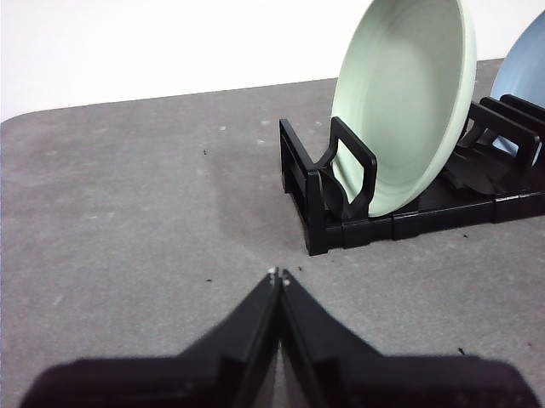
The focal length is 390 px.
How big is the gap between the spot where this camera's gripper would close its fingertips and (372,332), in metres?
0.143

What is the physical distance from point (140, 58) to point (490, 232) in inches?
23.63

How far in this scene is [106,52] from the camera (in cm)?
65.1

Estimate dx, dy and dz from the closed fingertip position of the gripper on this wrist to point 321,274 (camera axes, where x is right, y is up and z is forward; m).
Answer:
(0.033, -0.027, 0.164)

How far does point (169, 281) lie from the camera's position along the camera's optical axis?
0.979 feet

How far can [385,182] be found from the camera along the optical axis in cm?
32.7

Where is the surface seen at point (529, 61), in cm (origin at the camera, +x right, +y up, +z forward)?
(26.6, 15.3, 41.2)

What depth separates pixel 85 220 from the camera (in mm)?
375

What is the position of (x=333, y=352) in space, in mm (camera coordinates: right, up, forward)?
(11, -30, 79)

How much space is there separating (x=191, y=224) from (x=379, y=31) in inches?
9.79

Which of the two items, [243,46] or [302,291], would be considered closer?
[302,291]

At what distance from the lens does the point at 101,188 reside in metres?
0.427

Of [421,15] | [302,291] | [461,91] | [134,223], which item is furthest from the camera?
[134,223]

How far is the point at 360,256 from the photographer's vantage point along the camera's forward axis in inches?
12.30

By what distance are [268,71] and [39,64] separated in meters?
0.384

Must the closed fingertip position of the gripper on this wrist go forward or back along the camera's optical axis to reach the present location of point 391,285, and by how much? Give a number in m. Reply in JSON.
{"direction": "forward", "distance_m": 0.151}

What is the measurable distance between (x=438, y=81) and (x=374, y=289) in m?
0.160

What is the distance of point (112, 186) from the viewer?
429 mm

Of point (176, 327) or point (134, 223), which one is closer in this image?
point (176, 327)

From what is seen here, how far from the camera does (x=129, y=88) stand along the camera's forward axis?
0.687m

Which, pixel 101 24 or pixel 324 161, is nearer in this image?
pixel 324 161

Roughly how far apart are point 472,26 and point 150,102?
1.812 feet

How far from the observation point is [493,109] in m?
0.380

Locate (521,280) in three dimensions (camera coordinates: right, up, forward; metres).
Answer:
(0.175, -0.055, 0.281)

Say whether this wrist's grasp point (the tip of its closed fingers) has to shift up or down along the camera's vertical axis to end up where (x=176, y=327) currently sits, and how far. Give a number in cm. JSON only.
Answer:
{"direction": "down", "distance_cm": 5.7}

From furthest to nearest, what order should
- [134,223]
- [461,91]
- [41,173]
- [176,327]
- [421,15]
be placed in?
[41,173]
[134,223]
[421,15]
[176,327]
[461,91]

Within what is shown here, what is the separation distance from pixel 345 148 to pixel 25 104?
0.587 m
